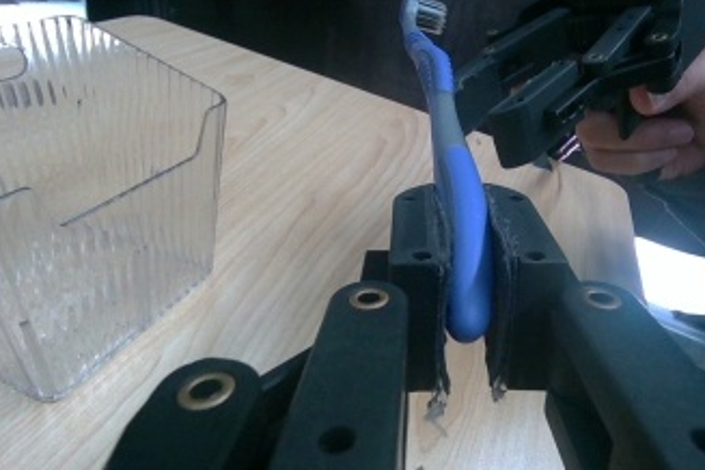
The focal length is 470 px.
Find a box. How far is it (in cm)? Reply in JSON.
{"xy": [91, 130], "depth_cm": 24.5}
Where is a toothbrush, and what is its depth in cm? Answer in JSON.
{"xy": [434, 78], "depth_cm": 13.4}
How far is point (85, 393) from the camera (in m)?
0.197
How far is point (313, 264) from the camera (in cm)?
29.2
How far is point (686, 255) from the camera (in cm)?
134.5
